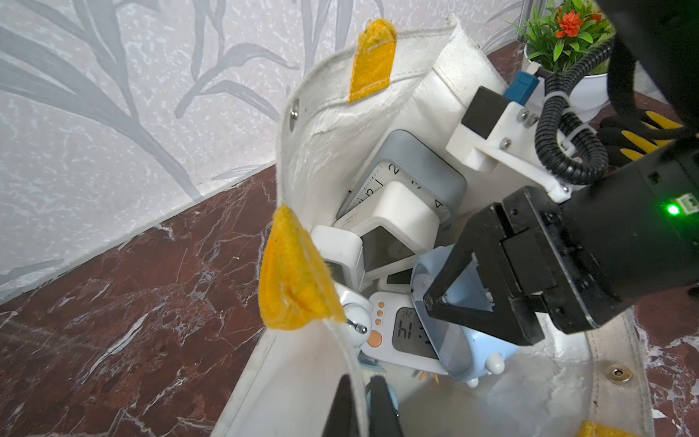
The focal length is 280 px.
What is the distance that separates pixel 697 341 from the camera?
25.1 centimetres

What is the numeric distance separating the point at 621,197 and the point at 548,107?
0.192ft

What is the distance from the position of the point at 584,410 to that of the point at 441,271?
15.3 cm

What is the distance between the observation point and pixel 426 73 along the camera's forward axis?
22.7 cm

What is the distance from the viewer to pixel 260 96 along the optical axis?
51.6 centimetres

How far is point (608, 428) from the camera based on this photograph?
178 millimetres

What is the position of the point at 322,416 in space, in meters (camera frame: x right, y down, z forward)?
(-0.015, 0.111, 0.166)

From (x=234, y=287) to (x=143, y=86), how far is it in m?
0.303

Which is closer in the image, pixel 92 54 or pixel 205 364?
pixel 205 364

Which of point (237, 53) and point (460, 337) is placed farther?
point (237, 53)

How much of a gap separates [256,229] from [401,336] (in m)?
0.312

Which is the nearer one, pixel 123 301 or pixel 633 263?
pixel 633 263

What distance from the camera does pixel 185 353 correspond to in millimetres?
369

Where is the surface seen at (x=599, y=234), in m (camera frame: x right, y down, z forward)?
(0.117, 0.007, 0.125)

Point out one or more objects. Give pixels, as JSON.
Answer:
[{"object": "canvas bag", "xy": [334, 145]}]

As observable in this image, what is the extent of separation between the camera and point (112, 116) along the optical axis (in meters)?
0.442

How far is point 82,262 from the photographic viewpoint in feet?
1.674

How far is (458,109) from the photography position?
0.738 feet
